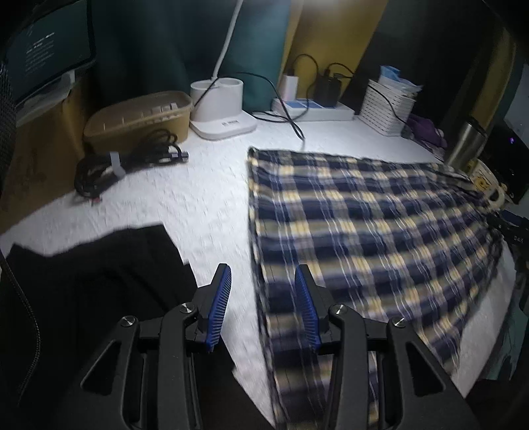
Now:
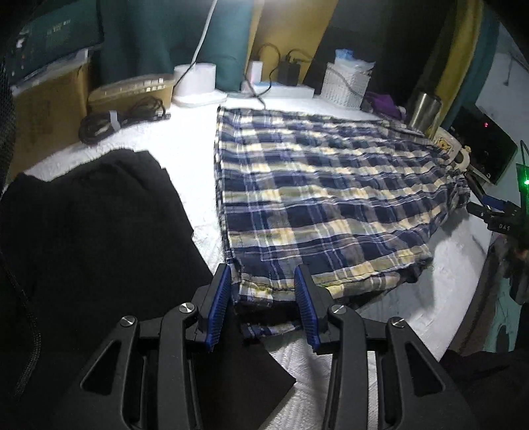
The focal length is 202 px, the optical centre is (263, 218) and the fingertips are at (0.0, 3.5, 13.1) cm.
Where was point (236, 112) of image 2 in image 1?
[273, 160]
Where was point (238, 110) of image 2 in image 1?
[275, 155]
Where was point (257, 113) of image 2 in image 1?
[298, 159]
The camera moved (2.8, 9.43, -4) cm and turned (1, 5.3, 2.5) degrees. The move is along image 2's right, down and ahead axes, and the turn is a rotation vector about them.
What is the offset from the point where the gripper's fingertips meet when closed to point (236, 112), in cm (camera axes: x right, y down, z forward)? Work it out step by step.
In image 1: (273, 160)
Lens distortion: too large to triangulate
Estimated depth ≈ 27.6 cm
Right of the camera ≈ -4.0 cm
Down from the camera ≈ -16.1 cm
From the fingertips = (right, down, depth) − fingertips = (-4.0, -16.1, 27.6) − (0.0, 3.5, 13.1) = (-4.0, -19.6, 14.5) cm
Between the fingers? no
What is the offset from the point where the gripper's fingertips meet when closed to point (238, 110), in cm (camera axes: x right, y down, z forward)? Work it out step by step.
In image 1: (275, 155)
Lens distortion: too large to triangulate
Estimated depth ≈ 28.0 cm
Right of the camera ≈ -3.8 cm
Down from the camera ≈ -16.7 cm
From the fingertips = (right, down, depth) − fingertips = (-3.8, -16.7, 28.0) − (0.0, 3.5, 13.1) = (-3.8, -20.2, 14.9) cm
Between the fingers? no
